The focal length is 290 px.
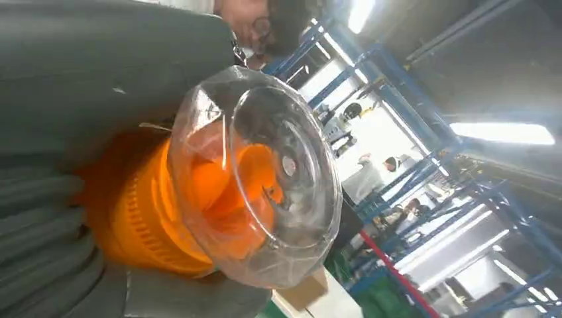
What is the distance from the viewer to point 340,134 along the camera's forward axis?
3.221 metres

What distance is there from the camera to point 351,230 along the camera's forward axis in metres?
1.937
